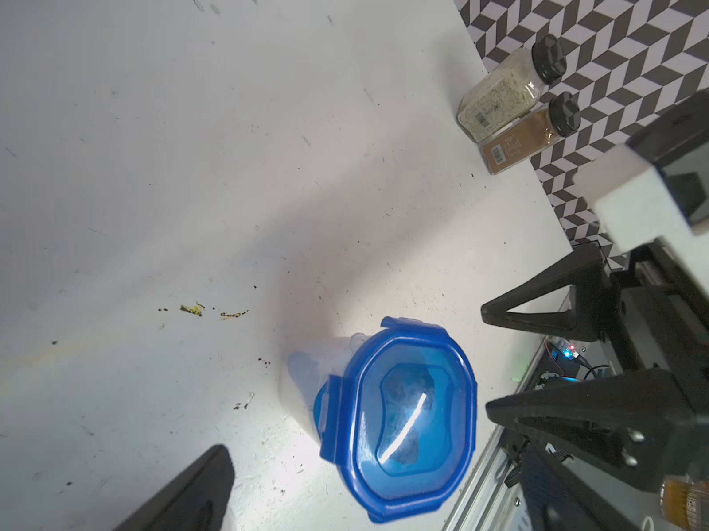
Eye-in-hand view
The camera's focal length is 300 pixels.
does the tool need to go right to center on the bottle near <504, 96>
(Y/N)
Y
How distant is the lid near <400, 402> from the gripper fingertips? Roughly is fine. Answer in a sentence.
Measured at the fingertips, my distance to the lid near <400, 402> is 2 in.
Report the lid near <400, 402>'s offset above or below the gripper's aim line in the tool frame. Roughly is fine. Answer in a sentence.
The TCP, moving up or down in the gripper's own frame to center on the lid near <400, 402>, needs to go 1 in down.
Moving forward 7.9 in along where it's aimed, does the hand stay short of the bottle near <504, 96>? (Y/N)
Y
